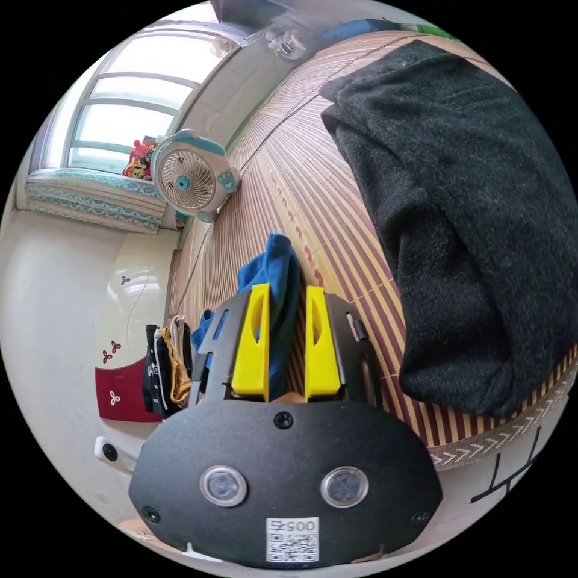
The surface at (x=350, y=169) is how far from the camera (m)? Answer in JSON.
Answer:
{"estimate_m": 0.153}
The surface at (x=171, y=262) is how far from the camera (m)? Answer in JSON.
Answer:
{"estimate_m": 1.267}
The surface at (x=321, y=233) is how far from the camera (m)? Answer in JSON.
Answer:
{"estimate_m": 0.181}
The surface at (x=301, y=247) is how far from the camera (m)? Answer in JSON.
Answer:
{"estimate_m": 0.203}
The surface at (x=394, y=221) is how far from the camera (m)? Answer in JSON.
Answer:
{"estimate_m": 0.098}
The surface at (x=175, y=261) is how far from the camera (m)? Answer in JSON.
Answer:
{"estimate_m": 1.278}
